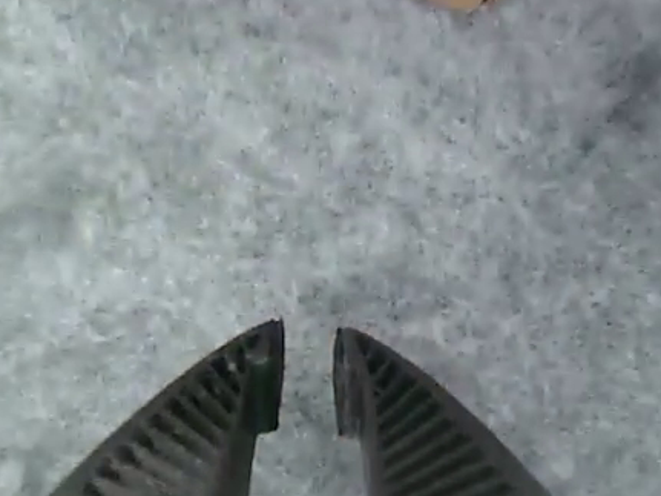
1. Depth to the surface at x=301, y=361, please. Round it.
14 cm
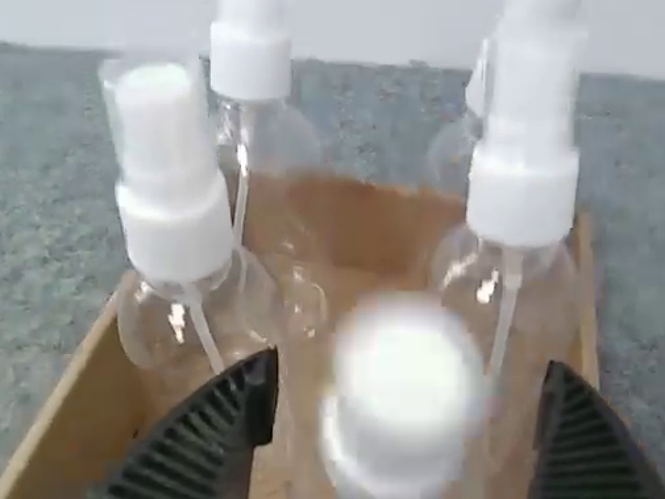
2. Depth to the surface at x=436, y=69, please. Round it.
47 cm
